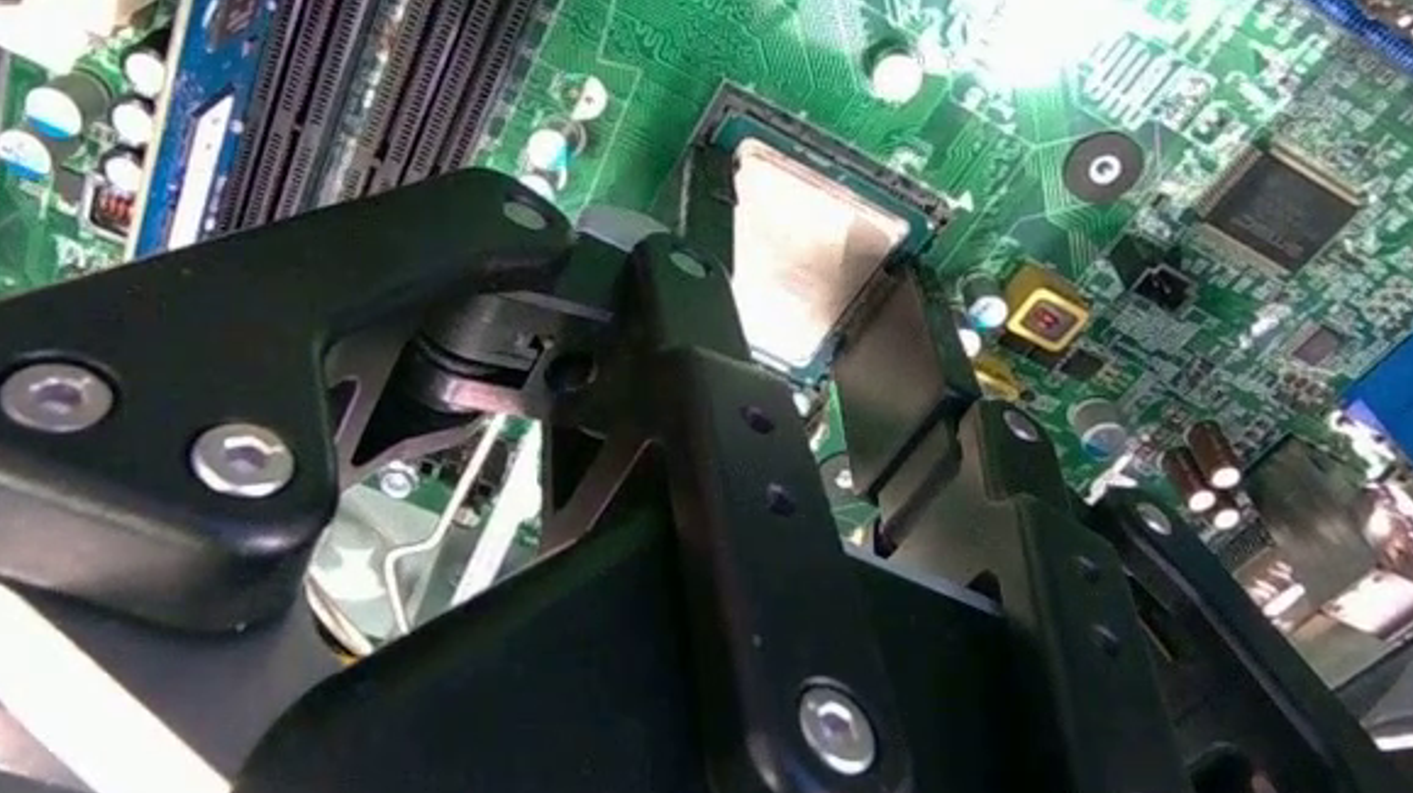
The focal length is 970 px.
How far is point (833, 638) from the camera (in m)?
0.071
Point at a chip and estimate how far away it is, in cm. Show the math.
Pixel: (1277, 211)
Opposite edges: (1243, 253), (1310, 169)
Apparent size = √((1310 − 1243)² + (253 − 169)²) = 107 px
Physical size ≈ 1.6 cm
Distance from the camera = focal length × physical size ÷ apparent size = 970 × 1.6 ÷ 107 = 14.5 cm
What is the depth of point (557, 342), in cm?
10.9
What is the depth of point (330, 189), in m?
0.152
